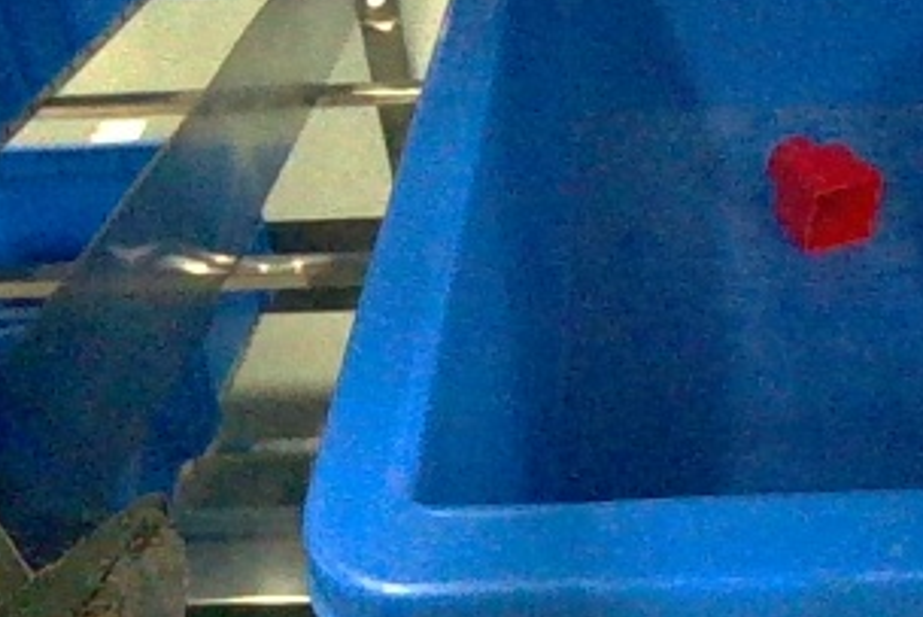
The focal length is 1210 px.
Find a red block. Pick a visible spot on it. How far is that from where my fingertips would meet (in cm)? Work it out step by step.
Where the fingertips would meet: at (686, 543), depth ≈ 10.1 cm
Red block: at (821, 196), depth ≈ 52.2 cm
Forward = object depth − fingertip depth = 52.2 − 10.1 = 42.1 cm
Right of the fingertips ≈ 9.5 cm
Down from the fingertips ≈ -5.5 cm
Distance = √(forward² + right² + down²) = √(42.1² + 9.5² + (-5.5)²) = 43.5 cm
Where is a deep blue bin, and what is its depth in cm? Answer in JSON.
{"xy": [715, 551], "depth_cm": 16.5}
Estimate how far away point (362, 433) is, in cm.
19.2
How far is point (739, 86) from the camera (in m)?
0.637
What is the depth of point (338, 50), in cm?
86.4
